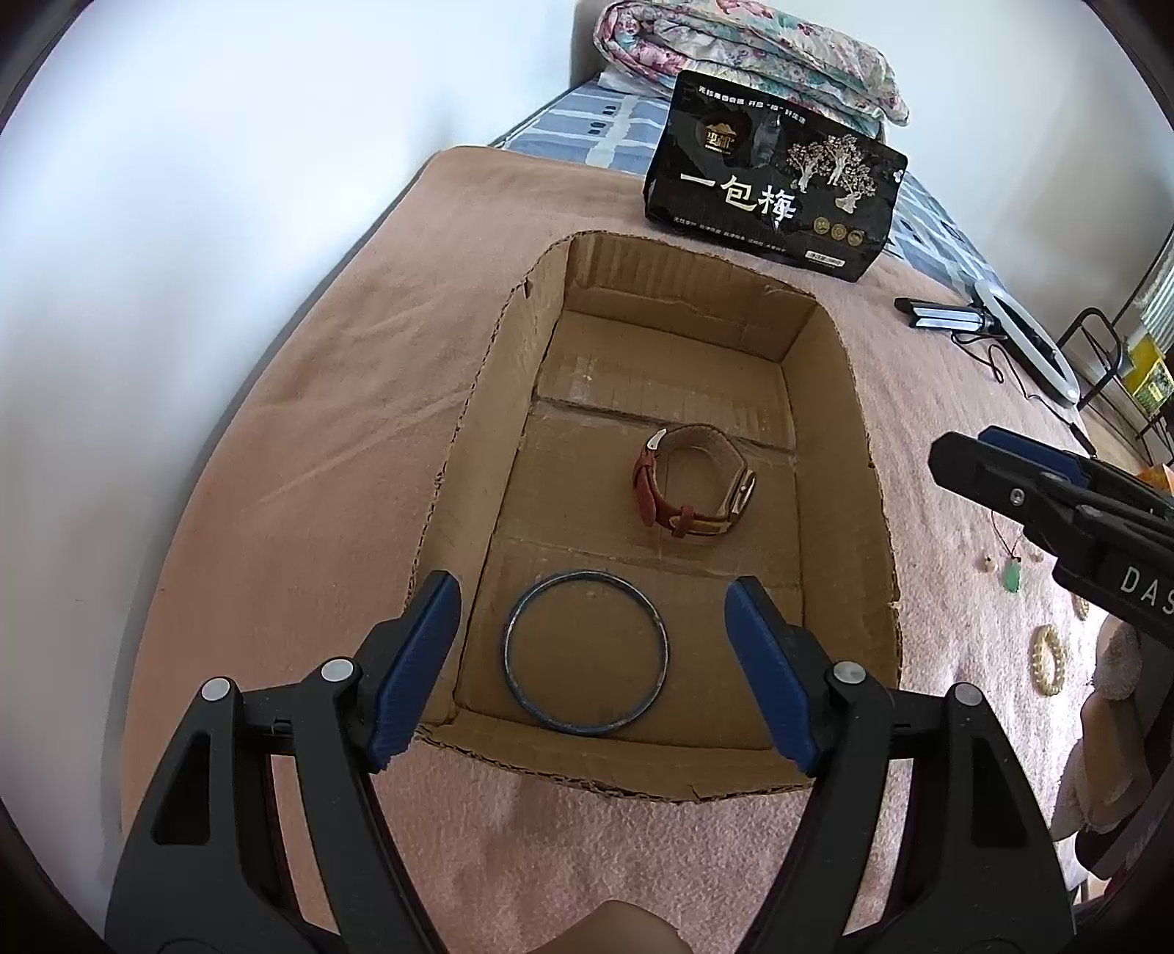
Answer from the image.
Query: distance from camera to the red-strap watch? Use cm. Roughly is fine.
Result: Around 23 centimeters.
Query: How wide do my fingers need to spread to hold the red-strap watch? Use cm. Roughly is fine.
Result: Close to 6 centimeters.
